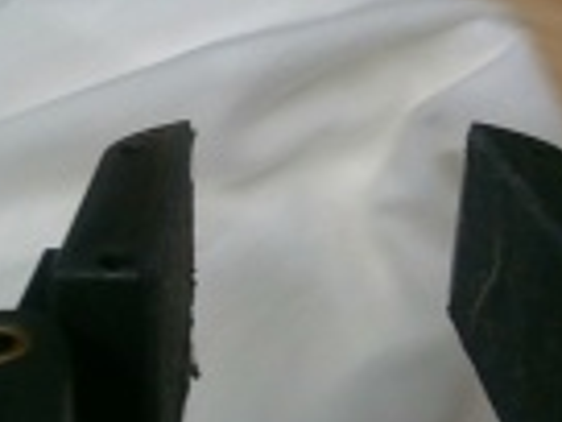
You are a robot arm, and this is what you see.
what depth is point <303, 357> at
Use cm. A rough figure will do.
18 cm
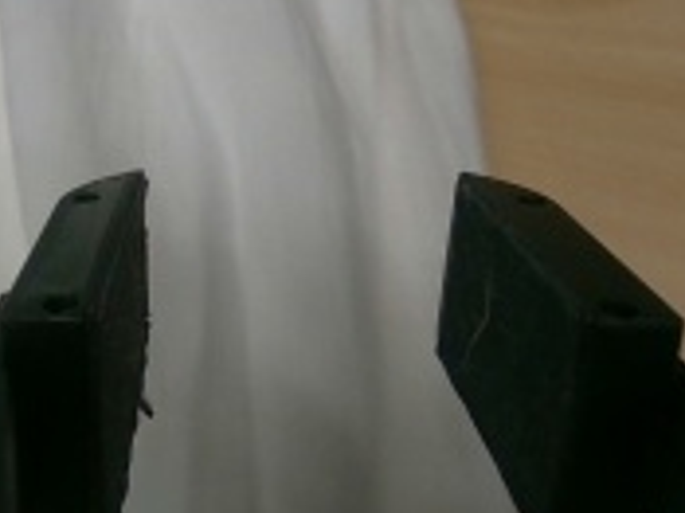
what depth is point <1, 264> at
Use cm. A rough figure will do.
16 cm
